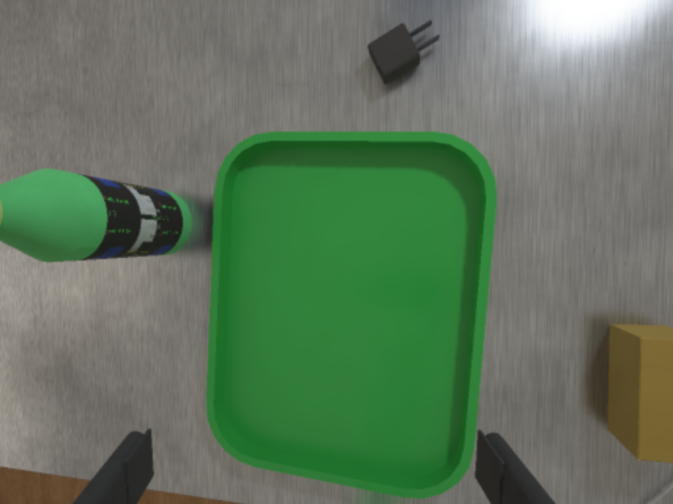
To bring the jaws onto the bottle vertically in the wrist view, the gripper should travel 7.0 centimeters up.
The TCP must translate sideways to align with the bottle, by 14.9 centimeters left.
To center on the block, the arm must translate right.
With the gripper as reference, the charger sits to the right.
